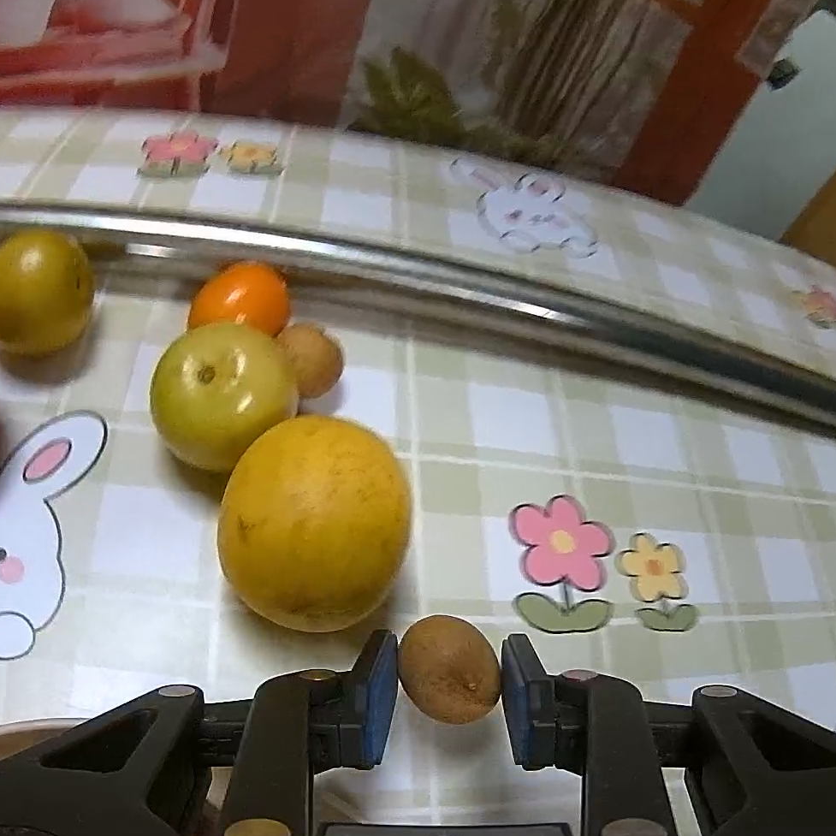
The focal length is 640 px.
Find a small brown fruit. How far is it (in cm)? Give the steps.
Location: (450, 671)
Endpoints: (449, 616), (449, 723)
Apparent span = 723 - 616 = 107 px
Real span: about 2.5 cm
Distance from the camera = focal length * real span / apparent span = 640 * 2.5 / 107 = 15.0 cm
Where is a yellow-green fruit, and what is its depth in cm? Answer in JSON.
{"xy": [312, 536], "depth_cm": 15.3}
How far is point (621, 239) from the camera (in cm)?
35.9
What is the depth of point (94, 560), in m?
0.177
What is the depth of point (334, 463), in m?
0.160
